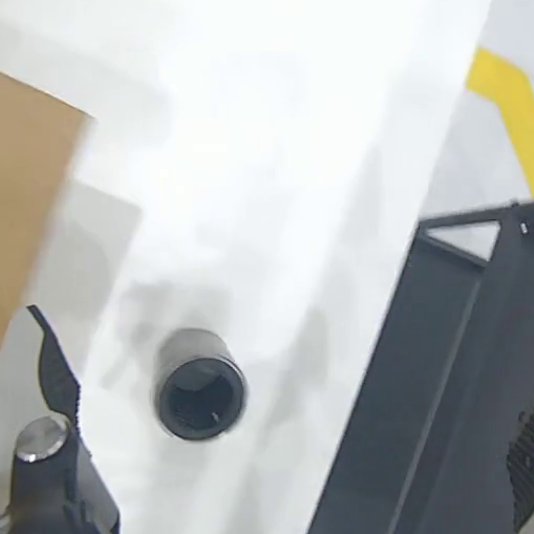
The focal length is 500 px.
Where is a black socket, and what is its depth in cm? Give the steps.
Pixel: (201, 399)
Endpoints: (154, 385), (246, 385)
Size in the image = 246 - 154 = 92 px
Physical size: about 4.7 cm
Depth = focal length * physical size / size in the image = 500 * 4.7 / 92 = 25.5 cm
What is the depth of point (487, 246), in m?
1.071
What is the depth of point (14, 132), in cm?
15.1
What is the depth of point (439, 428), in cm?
62.5
